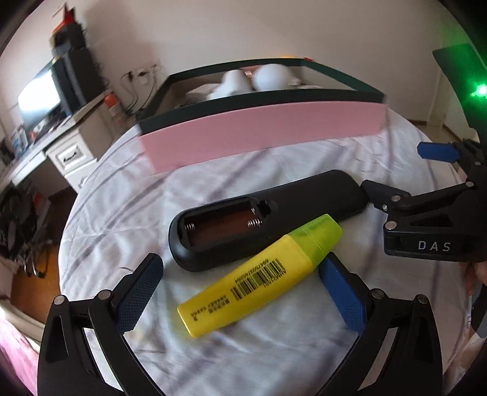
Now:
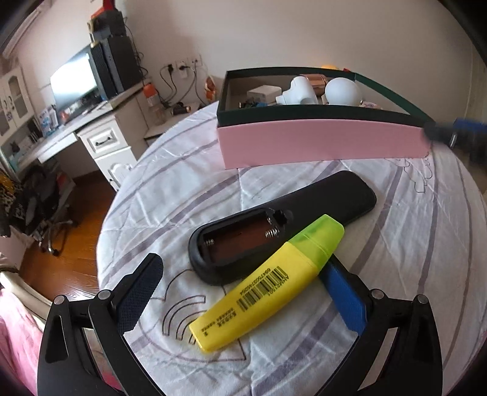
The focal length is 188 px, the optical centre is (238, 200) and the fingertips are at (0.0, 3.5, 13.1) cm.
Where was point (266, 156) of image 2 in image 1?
[193, 155]
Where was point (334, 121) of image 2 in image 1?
[262, 109]
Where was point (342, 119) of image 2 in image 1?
[272, 105]
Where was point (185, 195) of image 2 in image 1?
[119, 202]
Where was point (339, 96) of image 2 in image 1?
[268, 82]
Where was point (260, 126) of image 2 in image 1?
[185, 126]
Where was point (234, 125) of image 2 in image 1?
[158, 130]
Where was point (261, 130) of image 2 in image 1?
[187, 129]
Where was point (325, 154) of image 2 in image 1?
[253, 144]
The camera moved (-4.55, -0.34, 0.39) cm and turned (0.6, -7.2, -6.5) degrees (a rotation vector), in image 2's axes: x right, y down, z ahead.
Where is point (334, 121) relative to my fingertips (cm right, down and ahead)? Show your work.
In image 1: (262, 109)
Lens distortion: too large to triangulate
Depth ~ 14.1 cm
Right of the camera ~ 8.4 cm
Down from the camera ~ -6.9 cm
From the fingertips = (right, down, depth) - fingertips = (8.4, -6.9, 14.1) - (0.0, 3.5, 13.1) = (8.4, -10.4, 1.0) cm
Would closing now pinch that exact spot? no
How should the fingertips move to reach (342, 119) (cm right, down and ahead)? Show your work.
In image 1: (272, 105)
Lens distortion: too large to triangulate
Depth ~ 13.9 cm
Right of the camera ~ 9.3 cm
Down from the camera ~ -7.3 cm
From the fingertips = (right, down, depth) - fingertips = (9.3, -7.3, 13.9) - (0.0, 3.5, 13.1) = (9.3, -10.8, 0.8) cm
Would closing now pinch that exact spot? no
